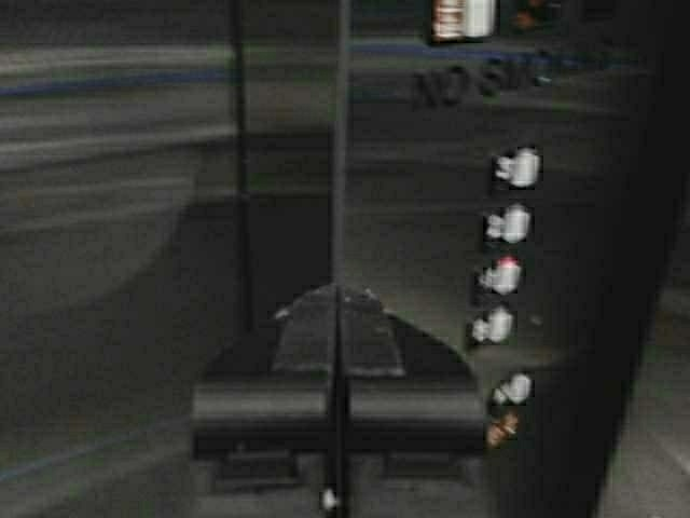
Find the distance between the point at x=136, y=327 and the camera. In centimetres, please. Leave out the unit. Answer: 40.2
Does the point at x=133, y=127 sit beyond the 57 centimeters mark from the camera? Answer yes or no. Answer: No
Tell me how far it is between the point at x=136, y=327 and the point at x=133, y=127. In centimetres, please. Leave out the unit. Answer: 11.2
Need depth of the point at x=663, y=447 from the camera. In centimetres, please. Leave out the unit. Answer: 62.1
Depth estimate for the point at x=198, y=225, please. In centimetres, please. Leave out the unit. Answer: 40.3
From the camera's point of view, is the point at x=88, y=457 or the point at x=511, y=474 farther away? Answer: point at x=511, y=474
The point at x=132, y=336: less than 22 centimeters from camera? Answer yes or no. Answer: No
